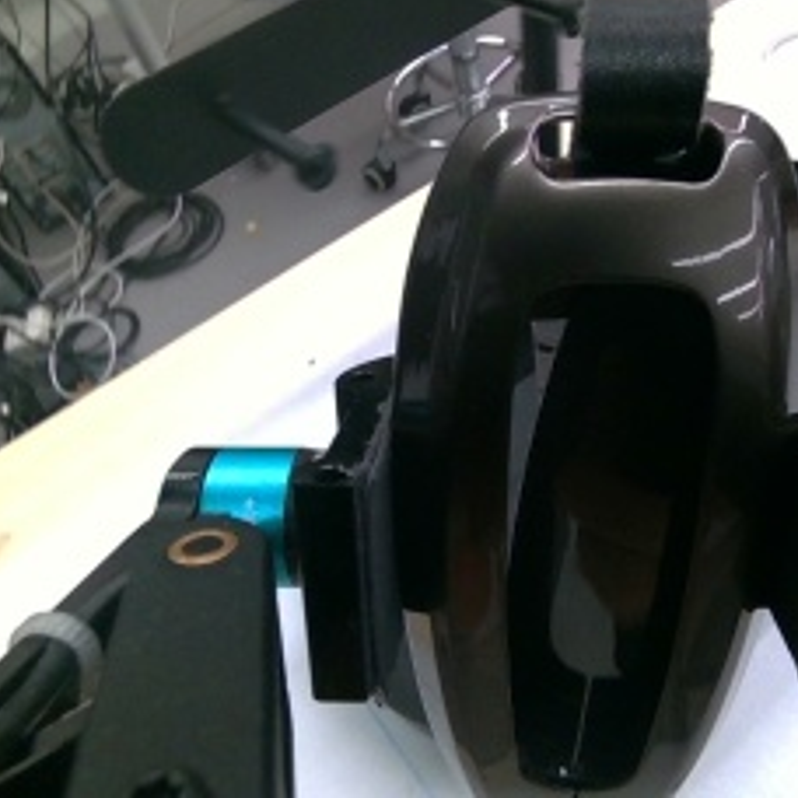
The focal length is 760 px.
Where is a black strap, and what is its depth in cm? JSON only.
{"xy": [645, 43], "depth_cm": 7.3}
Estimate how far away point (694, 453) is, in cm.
8.1
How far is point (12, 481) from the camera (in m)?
0.360
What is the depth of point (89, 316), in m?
1.302
